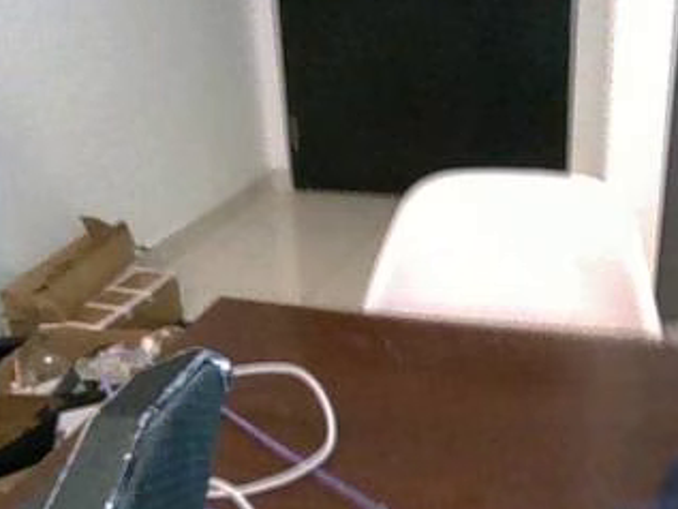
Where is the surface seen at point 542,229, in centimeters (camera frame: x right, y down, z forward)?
(21.2, -2.5, 89.7)

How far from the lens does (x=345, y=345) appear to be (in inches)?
30.82

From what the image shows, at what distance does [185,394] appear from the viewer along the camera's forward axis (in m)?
0.096

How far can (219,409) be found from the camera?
10.8 centimetres

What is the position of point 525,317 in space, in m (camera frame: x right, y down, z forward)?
(0.193, 0.066, 0.890)

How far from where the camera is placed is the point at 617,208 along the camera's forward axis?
2.897 ft

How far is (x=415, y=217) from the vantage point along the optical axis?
0.925 meters

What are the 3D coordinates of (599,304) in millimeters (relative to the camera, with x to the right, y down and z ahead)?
(268, 52, 873)

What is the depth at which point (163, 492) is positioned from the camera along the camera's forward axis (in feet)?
0.285

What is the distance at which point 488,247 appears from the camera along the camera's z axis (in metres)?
0.905

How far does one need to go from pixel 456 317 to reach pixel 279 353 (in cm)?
21.8

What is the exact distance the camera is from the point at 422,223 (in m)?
0.923

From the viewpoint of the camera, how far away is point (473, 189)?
922 mm
